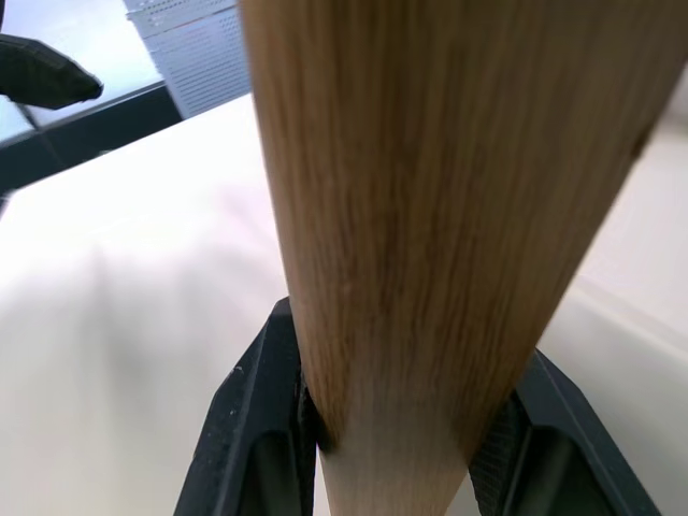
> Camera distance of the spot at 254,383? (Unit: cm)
6.2 cm
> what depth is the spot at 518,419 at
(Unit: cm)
5.9 cm
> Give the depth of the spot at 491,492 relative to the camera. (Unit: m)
0.067 m
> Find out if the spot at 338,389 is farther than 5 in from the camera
no
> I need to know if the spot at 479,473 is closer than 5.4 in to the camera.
yes
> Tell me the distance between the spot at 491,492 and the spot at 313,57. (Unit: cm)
6.8 cm
